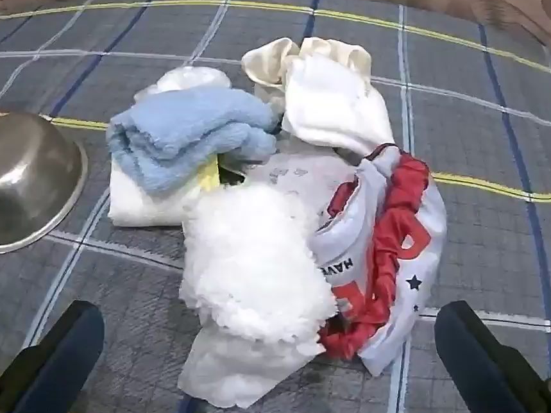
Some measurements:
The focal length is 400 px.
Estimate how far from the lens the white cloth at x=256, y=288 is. It's about 14.5 cm away.
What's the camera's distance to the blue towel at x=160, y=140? Somewhere near 20.7 cm.
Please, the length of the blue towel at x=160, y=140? It measures roughly 10.8 cm.
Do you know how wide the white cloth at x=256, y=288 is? Something like 6.1 cm.
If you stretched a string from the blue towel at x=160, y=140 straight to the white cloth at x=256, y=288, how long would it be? It's about 10.4 cm.
